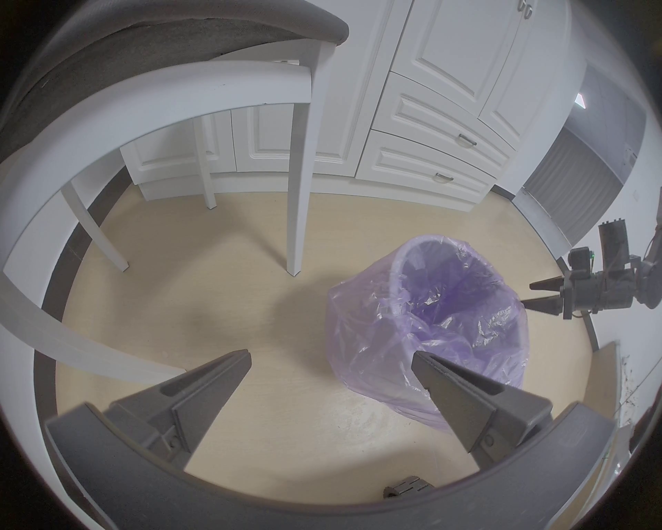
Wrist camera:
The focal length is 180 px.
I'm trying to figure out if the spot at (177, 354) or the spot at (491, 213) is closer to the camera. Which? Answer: the spot at (177, 354)
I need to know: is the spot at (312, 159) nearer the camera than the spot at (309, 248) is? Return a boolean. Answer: true
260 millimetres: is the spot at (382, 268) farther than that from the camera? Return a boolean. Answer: false
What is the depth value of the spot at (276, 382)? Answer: 288 millimetres
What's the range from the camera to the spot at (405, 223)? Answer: 650 millimetres
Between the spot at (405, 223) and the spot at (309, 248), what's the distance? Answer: 402 millimetres
